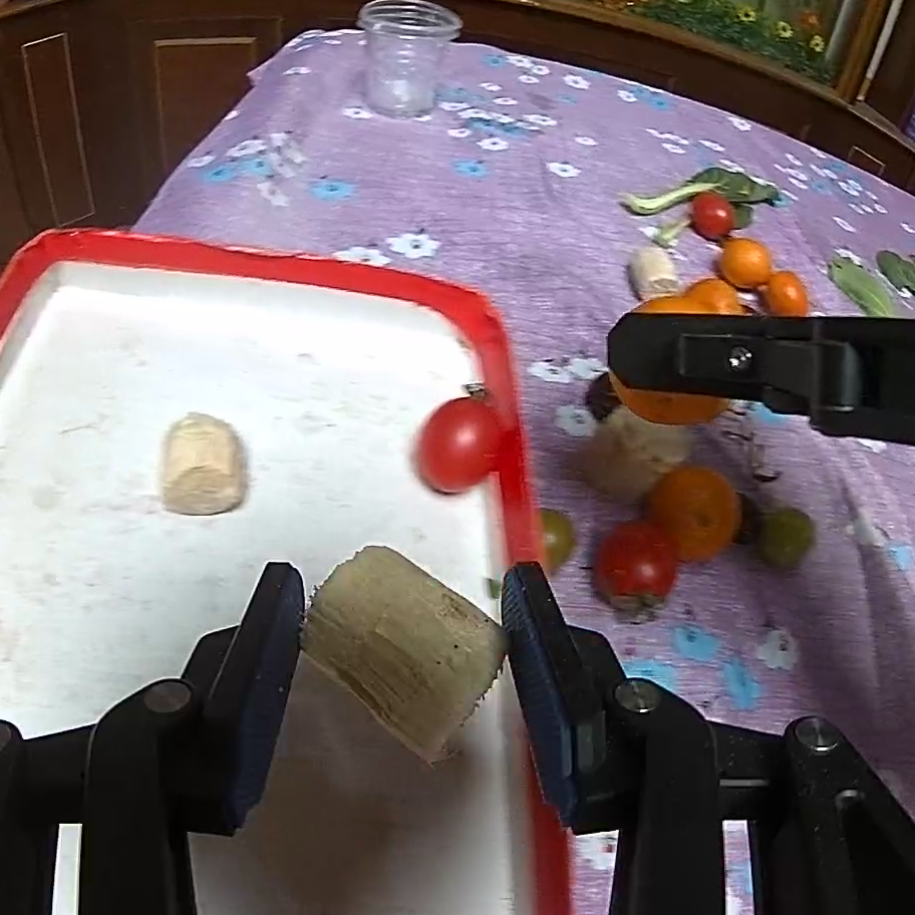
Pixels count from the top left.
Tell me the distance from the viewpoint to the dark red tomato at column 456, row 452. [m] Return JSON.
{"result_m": 0.208}

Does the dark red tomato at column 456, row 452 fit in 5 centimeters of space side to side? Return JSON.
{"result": true}

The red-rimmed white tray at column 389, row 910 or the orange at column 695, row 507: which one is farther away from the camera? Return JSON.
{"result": "orange"}

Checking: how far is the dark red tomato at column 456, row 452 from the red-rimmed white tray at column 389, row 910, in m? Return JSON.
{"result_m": 0.147}

